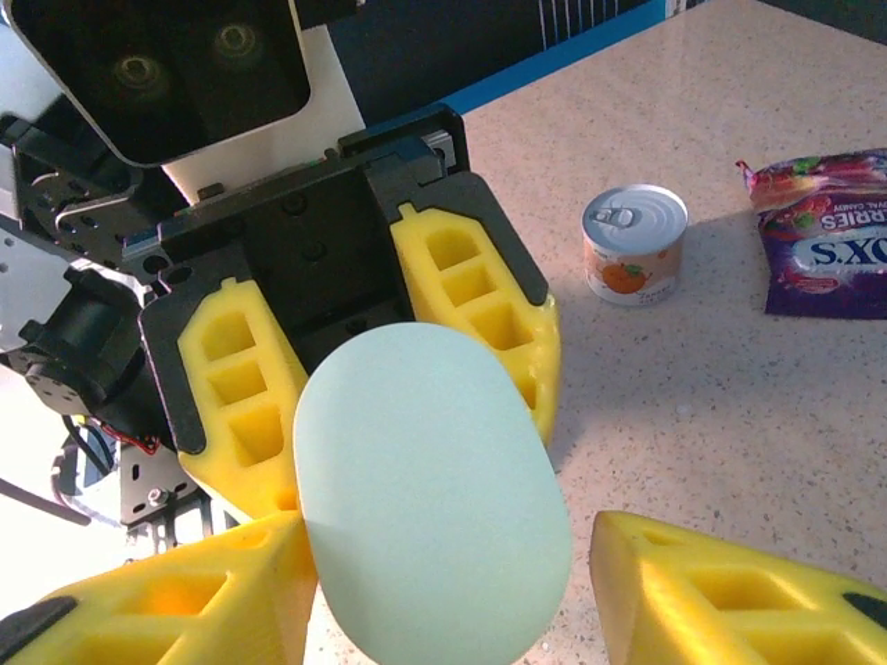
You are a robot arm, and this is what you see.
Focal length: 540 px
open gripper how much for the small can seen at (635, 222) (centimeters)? 6.7 centimeters
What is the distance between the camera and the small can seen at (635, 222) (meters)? 0.400 meters
